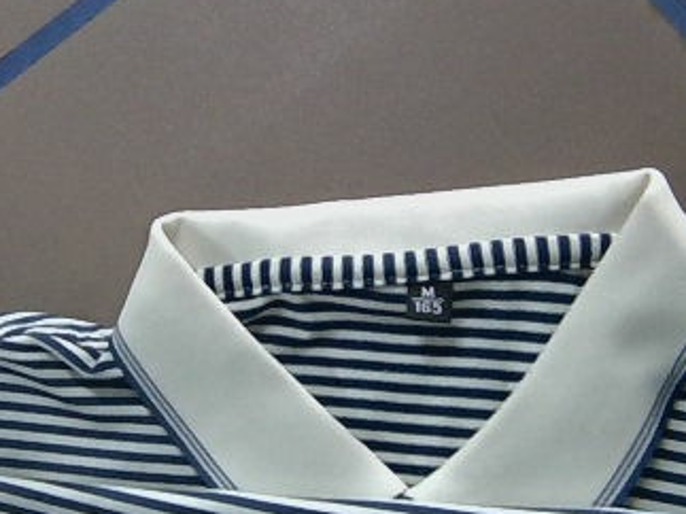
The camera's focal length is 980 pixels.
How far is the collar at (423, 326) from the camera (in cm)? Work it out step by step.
Actual size ≈ 9.6 cm
Opposite edges: (412, 195), (439, 500)
Size in the image = √((439 − 412)² + (500 − 195)²) = 306 px
Distance from the camera = focal length × actual size / size in the image = 980 × 9.6 / 306 = 30.7 cm
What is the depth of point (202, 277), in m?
0.318
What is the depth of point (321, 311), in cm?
31.3
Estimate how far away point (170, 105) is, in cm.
34.6
